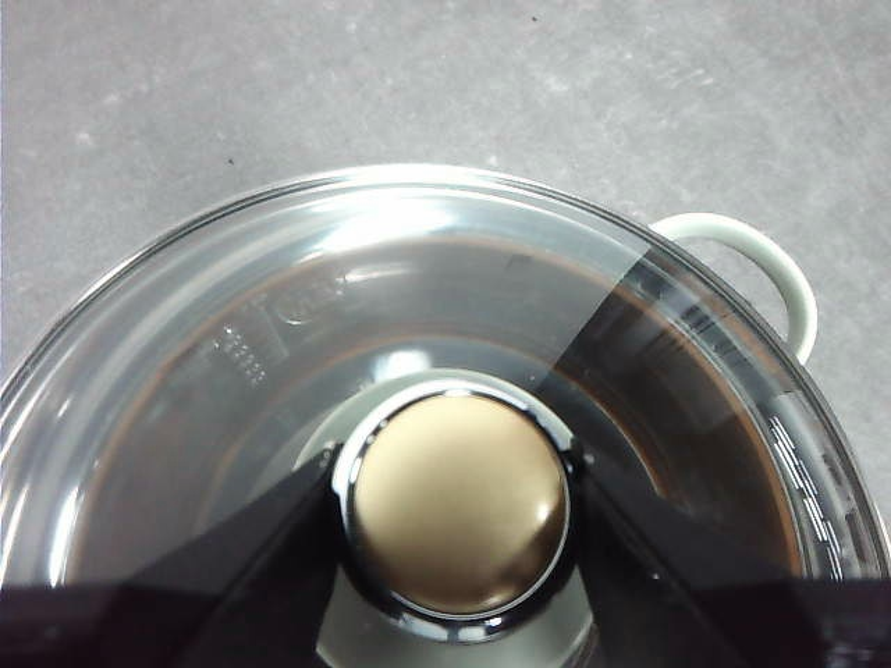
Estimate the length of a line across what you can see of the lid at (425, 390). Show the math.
True size ≈ 22.9 cm
Edge pixels: (12, 379), (822, 401)
Size in pixels = √((822 - 12)² + (401 - 379)²) = 810 px
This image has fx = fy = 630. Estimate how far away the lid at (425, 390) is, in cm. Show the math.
Depth = focal length × true size / size in pixels = 630 × 22.9 / 810 = 17.8 cm
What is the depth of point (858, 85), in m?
0.406
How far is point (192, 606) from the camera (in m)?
0.068
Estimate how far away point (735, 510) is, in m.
0.188
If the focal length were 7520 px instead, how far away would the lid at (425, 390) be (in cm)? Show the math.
Depth = focal length × true size / size in pixels = 7520 × 22.9 / 810 = 212.6 cm
